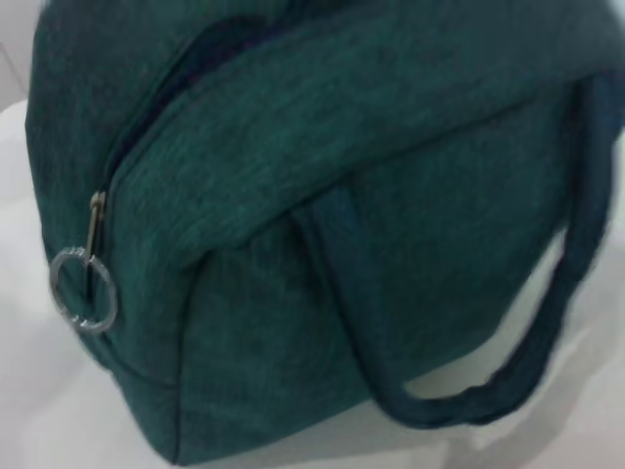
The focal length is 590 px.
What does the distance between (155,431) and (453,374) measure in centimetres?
15.2

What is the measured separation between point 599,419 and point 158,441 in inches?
8.02

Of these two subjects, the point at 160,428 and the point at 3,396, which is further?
the point at 3,396

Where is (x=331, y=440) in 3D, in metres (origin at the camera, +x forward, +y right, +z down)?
(0.291, 0.006, 0.100)

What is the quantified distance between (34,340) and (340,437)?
20.7cm

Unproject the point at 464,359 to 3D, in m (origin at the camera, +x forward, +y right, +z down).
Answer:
(0.316, 0.077, 0.065)

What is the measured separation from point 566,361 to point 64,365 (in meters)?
0.282

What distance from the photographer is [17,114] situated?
2.069 feet

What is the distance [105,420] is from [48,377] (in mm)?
54

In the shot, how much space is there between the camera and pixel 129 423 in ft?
1.036

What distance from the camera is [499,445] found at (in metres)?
0.279

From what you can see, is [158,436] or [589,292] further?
[589,292]

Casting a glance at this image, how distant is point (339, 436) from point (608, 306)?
0.167 metres

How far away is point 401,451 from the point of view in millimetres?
282

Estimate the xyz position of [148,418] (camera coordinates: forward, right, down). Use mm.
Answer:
(250, -71, 76)

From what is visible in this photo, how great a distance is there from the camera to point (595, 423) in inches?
11.05

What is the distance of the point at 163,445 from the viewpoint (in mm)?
262

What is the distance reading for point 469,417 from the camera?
9.97 inches

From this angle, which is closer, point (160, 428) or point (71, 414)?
point (160, 428)

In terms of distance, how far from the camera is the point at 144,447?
0.304 m

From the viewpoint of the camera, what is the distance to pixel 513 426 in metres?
0.285
